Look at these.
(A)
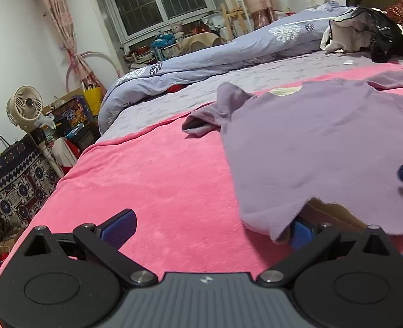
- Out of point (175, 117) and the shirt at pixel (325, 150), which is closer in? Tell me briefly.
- I'd say the shirt at pixel (325, 150).
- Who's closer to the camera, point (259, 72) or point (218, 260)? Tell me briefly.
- Point (218, 260) is closer.
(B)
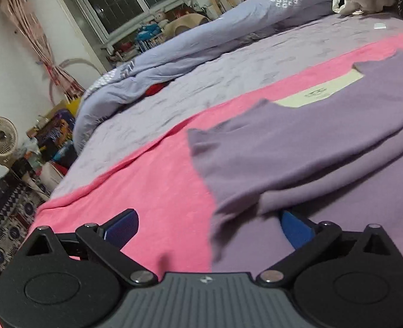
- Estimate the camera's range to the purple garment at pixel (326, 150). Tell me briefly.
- Maybe 0.144 m.
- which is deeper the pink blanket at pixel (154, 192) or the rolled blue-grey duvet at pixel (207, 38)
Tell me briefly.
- Looks like the rolled blue-grey duvet.
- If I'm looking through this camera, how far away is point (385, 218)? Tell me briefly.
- 0.091 m, roughly.
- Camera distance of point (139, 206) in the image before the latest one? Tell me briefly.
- The camera is 0.279 m from point (139, 206) in the image before the latest one.
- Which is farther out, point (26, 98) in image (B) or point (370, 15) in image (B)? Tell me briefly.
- The more distant is point (26, 98) in image (B).
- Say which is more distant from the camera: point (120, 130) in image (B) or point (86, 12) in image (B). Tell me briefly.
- Point (86, 12) in image (B) is further away.
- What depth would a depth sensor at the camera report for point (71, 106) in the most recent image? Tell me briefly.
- Depth: 1.755 m.
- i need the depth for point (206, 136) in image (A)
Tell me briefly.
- The depth is 0.419 m.
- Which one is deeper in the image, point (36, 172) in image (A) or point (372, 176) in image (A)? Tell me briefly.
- That's point (36, 172) in image (A).
